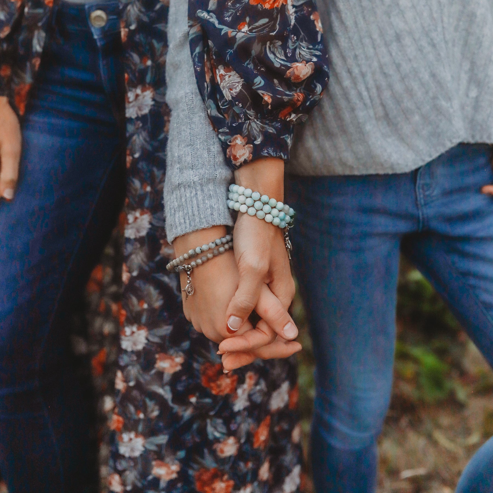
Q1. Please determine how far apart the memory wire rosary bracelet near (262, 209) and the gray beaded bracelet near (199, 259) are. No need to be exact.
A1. ~78 mm

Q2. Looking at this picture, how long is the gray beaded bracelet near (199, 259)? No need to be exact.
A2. ~70 mm

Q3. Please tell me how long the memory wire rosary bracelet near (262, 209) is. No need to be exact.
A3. ~72 mm

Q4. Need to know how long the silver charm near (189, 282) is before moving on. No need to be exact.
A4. ~33 mm

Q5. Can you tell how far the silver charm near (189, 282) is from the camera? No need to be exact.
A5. ~726 mm

